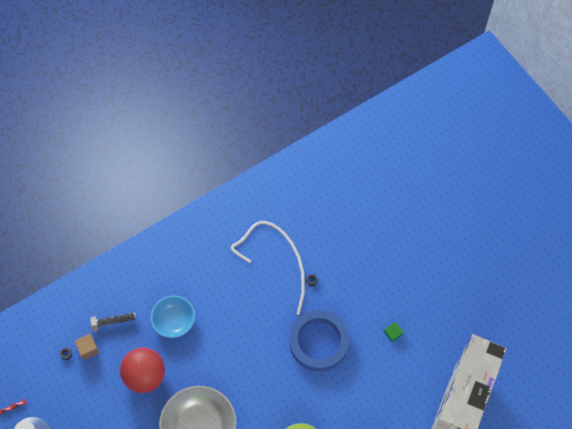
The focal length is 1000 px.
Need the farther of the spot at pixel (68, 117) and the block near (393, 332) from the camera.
the spot at pixel (68, 117)
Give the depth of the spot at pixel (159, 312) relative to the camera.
about 180 centimeters
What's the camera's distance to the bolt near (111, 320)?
about 179 centimeters
